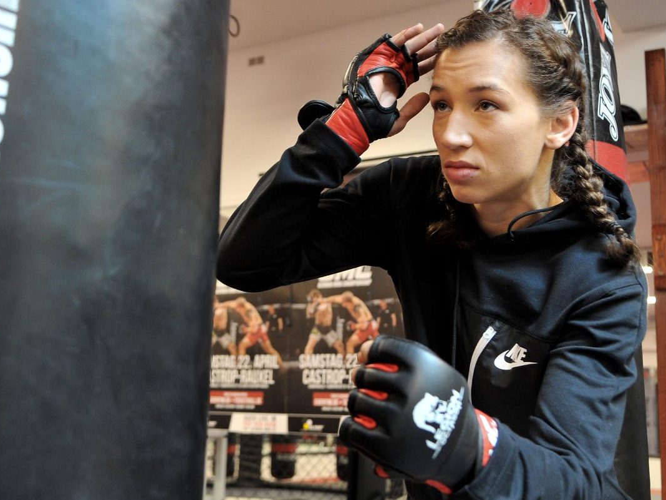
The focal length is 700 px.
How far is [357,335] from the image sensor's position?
3859mm

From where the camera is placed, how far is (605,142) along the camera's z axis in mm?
1528

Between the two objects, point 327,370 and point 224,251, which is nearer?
point 224,251

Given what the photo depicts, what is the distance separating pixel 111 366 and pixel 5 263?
99 mm

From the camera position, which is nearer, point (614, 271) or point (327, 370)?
point (614, 271)

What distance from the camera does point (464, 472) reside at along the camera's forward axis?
0.67m

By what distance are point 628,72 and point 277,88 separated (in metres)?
2.02

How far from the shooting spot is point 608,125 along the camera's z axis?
1548 millimetres

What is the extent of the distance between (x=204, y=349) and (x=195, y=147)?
0.17 meters

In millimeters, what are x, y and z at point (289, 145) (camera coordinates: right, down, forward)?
(-264, -629, 4189)

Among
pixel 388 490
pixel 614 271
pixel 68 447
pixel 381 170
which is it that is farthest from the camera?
pixel 388 490

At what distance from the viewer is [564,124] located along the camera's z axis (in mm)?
1037

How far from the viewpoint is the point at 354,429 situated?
0.65 m

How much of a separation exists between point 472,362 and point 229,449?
3716mm

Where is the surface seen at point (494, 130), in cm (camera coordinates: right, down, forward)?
(22, -16, 93)

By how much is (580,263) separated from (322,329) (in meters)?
3.10

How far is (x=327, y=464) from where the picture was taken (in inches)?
155

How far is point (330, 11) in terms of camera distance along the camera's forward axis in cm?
405

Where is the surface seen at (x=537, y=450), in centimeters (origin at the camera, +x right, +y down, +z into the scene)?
(21, 21, 73)

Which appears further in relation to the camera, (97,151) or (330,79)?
(330,79)

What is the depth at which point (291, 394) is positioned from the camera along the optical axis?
401 centimetres

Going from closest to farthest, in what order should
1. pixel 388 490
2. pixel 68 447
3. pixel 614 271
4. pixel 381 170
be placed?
pixel 68 447
pixel 614 271
pixel 381 170
pixel 388 490

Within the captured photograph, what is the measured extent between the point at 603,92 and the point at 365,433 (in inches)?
47.4
